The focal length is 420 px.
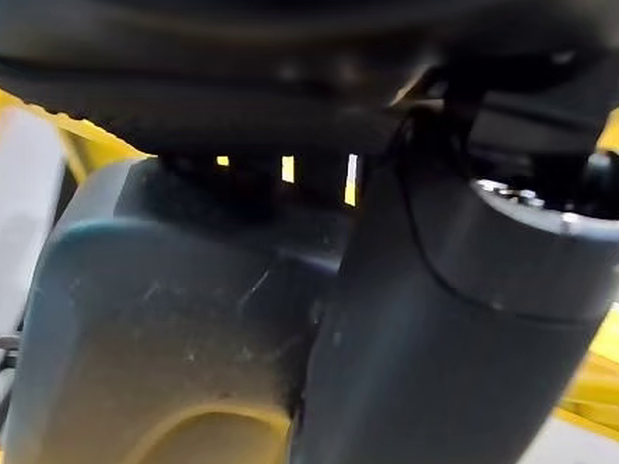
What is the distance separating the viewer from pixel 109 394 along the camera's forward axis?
10.3cm

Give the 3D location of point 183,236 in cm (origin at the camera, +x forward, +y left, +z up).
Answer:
(8.9, 2.7, -0.1)

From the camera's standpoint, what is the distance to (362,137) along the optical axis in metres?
0.077

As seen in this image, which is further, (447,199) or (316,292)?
(316,292)

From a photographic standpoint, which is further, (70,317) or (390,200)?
(70,317)

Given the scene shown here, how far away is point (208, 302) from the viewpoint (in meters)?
0.092

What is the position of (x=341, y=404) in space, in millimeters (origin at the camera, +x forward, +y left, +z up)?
(83, -6, -34)

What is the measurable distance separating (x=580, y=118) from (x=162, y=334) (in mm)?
89

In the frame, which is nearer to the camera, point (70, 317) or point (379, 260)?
point (379, 260)

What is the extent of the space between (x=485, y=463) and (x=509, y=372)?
0.077 ft

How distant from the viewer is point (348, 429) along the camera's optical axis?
0.271ft

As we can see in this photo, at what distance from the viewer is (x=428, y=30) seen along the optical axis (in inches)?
2.06

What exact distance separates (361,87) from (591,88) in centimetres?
3.1

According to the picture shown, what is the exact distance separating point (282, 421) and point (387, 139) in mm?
76

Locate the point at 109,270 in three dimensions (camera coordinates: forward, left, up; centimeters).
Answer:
(9.0, 4.4, -0.9)

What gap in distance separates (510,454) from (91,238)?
0.096 meters

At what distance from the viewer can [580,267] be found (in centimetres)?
6.4

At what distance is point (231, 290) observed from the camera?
3.60 inches

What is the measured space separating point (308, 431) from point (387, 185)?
5.8 cm

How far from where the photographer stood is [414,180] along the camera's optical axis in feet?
0.226

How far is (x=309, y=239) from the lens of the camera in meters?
0.098
